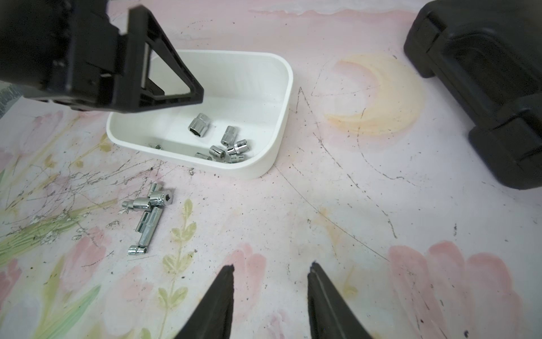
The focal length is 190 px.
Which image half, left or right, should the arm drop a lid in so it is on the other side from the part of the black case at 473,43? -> Left.
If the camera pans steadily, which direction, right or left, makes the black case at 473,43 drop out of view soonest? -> Left.
